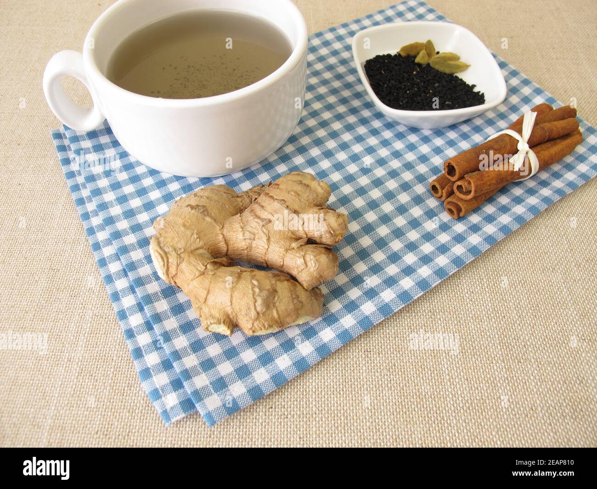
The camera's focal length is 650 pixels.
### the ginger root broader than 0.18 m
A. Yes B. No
B

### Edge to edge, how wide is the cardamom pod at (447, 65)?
0.007 m

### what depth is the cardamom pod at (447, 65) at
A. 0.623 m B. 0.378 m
B

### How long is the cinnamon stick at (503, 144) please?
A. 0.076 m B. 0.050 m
A

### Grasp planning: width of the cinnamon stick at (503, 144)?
0.010 m

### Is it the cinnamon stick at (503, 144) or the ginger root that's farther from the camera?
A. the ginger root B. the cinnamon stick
B

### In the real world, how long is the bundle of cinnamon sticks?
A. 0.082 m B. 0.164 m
A

